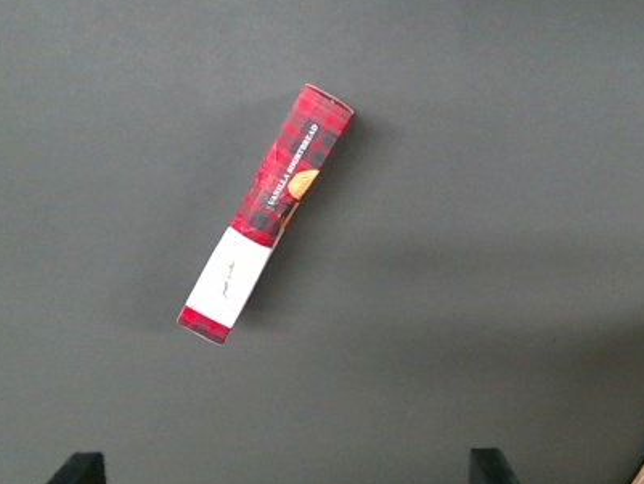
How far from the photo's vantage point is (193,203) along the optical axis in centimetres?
55.1

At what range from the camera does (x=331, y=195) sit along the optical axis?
0.549 m

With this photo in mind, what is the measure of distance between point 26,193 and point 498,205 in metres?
0.416

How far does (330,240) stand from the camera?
55.9 centimetres

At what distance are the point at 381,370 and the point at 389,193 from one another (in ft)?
0.554

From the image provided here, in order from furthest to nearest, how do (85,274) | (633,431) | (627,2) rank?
(633,431)
(85,274)
(627,2)

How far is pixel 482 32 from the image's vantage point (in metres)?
0.517

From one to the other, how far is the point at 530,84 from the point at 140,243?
36.7 centimetres

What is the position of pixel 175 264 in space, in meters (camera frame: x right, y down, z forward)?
(-0.132, 0.020, 0.565)

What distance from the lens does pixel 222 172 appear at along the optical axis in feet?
1.785

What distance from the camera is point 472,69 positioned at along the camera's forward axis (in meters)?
0.524

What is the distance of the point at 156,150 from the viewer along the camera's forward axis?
539 millimetres

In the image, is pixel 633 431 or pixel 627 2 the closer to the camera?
pixel 627 2

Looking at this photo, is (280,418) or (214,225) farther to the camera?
(280,418)

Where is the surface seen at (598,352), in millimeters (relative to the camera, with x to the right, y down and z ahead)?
(263, 105, 586)

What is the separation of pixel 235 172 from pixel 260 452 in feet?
0.899

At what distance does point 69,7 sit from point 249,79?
15.7 centimetres

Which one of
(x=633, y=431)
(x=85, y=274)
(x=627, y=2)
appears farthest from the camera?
(x=633, y=431)

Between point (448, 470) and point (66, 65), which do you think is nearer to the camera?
point (66, 65)

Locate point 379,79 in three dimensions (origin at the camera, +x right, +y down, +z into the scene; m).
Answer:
(0.049, -0.136, 0.525)

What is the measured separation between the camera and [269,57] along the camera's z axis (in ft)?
1.710

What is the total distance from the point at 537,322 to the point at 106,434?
0.430 metres

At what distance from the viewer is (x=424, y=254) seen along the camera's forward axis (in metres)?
0.562
